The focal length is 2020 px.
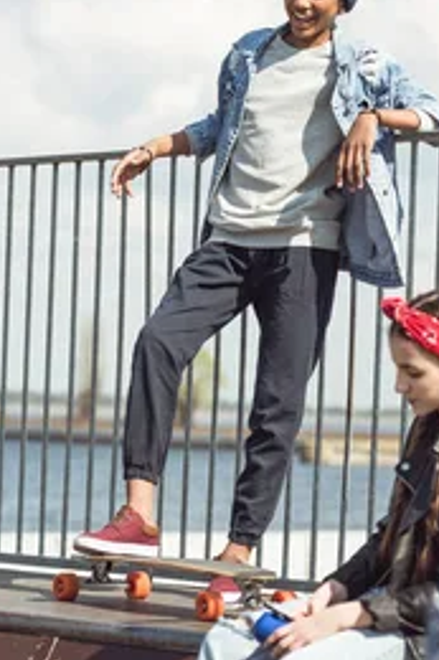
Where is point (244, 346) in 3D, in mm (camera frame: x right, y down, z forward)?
(98, 64, 7848)

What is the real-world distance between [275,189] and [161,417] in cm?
91

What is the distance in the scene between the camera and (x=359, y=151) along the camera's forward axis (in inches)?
276

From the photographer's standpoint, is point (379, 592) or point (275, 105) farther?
point (275, 105)

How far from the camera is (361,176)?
7.03 meters

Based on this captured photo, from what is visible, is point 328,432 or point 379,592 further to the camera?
point 328,432

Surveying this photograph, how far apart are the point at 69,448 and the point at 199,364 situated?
32.0 inches

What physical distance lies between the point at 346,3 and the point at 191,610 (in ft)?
7.28

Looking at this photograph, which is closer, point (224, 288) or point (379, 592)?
point (379, 592)

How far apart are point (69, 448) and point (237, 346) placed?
129 cm

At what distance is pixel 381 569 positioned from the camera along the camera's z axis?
5.32 meters

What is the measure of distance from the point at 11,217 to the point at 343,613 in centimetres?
457

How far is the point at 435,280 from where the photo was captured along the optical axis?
7.48m

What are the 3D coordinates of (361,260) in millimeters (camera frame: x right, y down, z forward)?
(496, -242, 7117)

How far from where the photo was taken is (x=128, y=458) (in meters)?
7.32

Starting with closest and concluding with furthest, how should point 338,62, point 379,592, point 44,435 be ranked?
point 379,592 → point 338,62 → point 44,435

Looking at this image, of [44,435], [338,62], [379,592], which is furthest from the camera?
[44,435]

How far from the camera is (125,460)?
7327 mm

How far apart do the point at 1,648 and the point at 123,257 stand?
104 inches

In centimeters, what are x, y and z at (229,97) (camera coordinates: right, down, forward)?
(4, -85, 752)

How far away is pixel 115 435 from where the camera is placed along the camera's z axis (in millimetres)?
8749

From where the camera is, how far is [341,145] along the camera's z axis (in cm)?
722

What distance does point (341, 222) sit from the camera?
7296 millimetres
